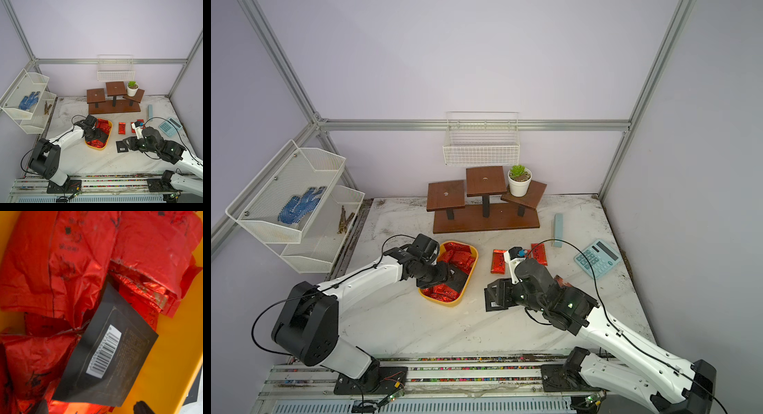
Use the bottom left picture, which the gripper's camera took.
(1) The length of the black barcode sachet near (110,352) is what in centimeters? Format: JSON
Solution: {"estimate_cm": 3.4}
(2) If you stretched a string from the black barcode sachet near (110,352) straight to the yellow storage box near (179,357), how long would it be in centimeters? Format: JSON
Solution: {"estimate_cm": 6.8}
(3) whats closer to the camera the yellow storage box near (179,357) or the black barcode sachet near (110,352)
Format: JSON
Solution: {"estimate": "black barcode sachet"}
